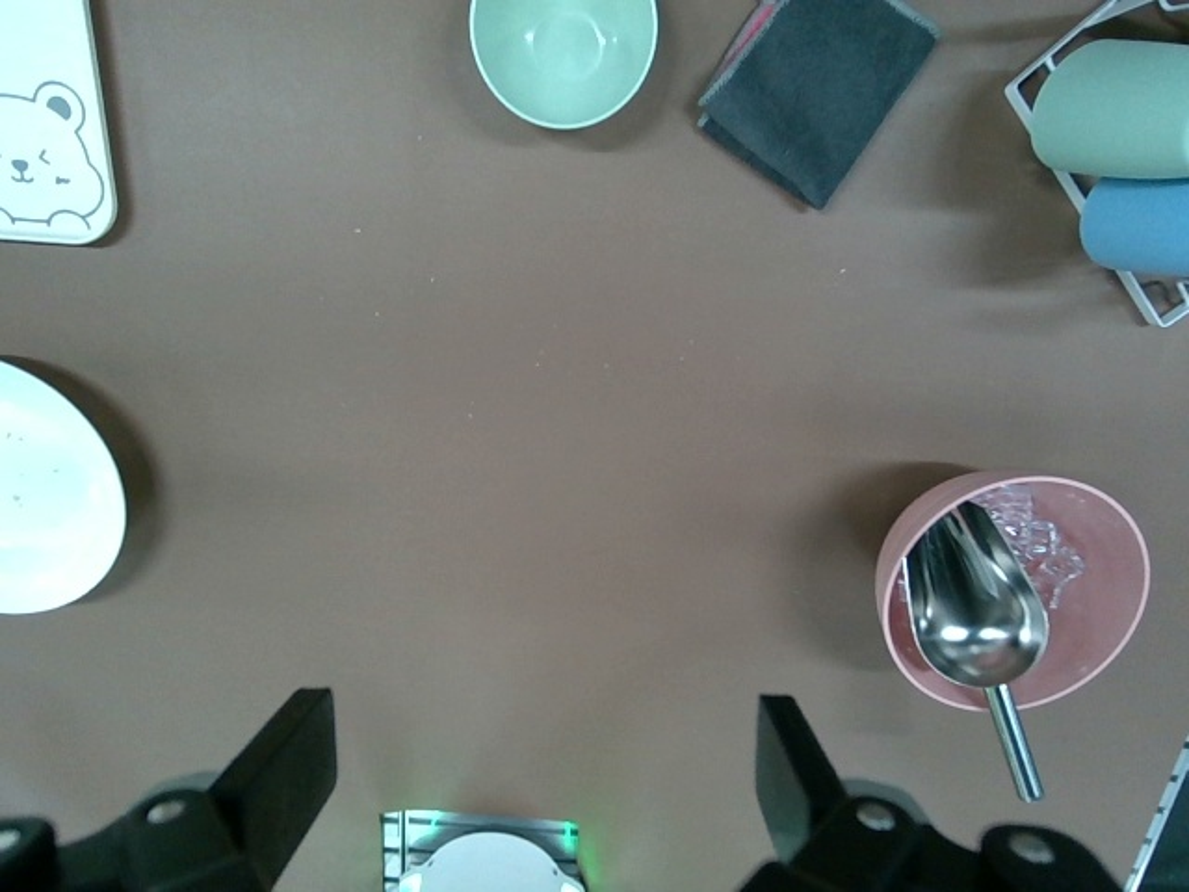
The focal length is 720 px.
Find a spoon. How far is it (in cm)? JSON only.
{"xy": [979, 621], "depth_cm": 56.0}
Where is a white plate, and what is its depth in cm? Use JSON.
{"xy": [64, 515], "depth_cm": 60.0}
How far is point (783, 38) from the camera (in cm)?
49.0
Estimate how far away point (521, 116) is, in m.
0.523
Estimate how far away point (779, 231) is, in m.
0.547
